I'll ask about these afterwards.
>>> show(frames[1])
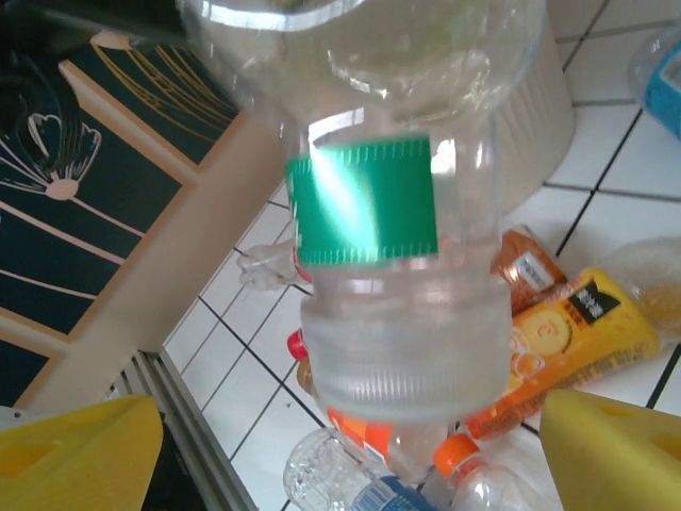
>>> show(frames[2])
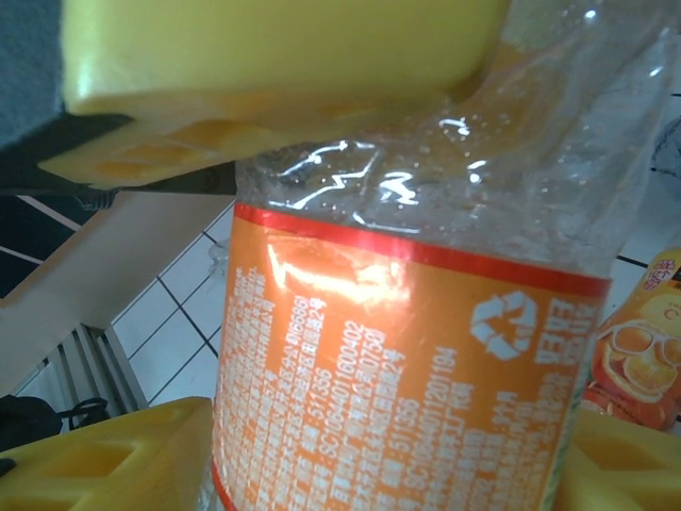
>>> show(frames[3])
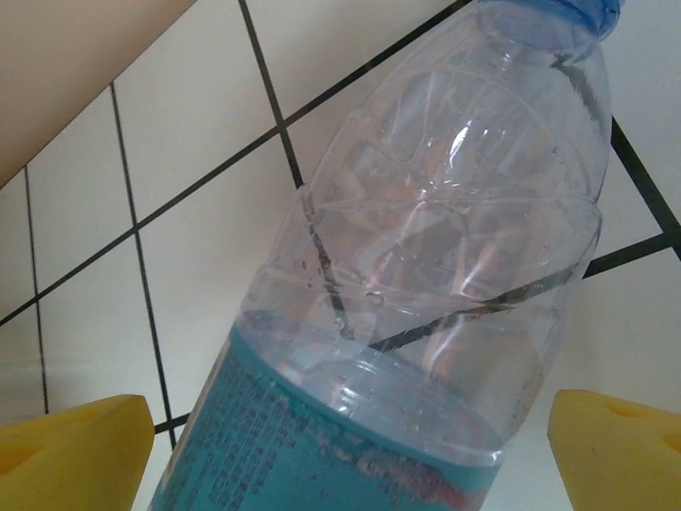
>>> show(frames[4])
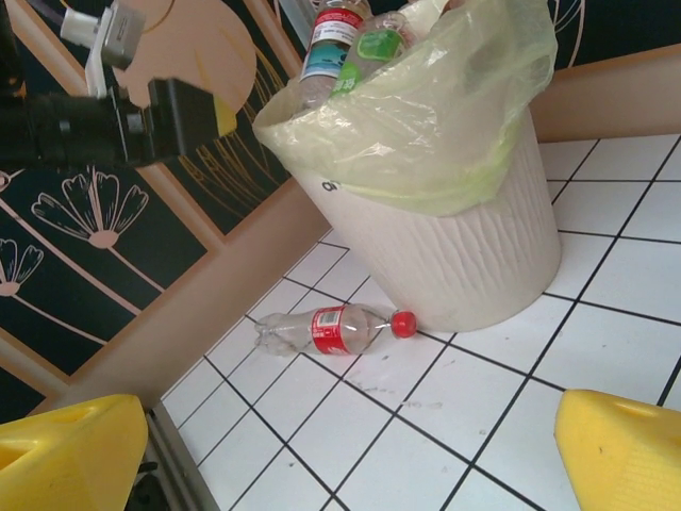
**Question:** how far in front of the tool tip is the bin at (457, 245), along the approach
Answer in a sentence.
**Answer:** The fingertips would draw level with the bin at (457, 245) after a forward move of 29.0 centimetres.

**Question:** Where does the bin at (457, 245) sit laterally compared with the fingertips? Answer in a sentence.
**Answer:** The arm's lateral step to align the jaws with the bin at (457, 245) is 10.7 centimetres to the right.

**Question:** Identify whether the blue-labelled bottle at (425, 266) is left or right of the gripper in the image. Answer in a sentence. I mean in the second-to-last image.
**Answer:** To center on the blue-labelled bottle at (425, 266), the arm must translate right.

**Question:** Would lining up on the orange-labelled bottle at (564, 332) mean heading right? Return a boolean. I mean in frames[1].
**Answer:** True

